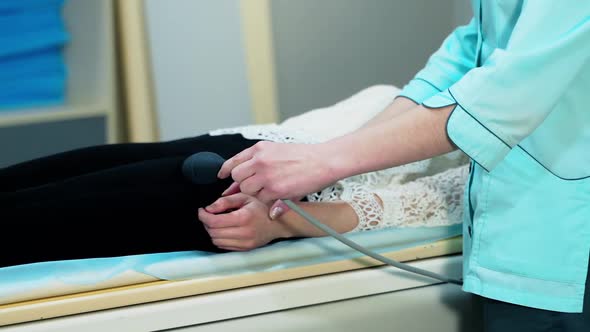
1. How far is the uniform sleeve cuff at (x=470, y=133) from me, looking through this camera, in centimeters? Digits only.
135.6
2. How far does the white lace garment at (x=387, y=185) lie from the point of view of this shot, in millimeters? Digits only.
1798
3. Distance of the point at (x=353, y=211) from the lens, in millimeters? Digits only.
1622
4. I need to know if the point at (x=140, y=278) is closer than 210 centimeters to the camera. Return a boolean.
true
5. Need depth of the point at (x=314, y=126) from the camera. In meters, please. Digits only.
1.895
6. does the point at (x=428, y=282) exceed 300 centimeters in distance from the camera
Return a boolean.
false
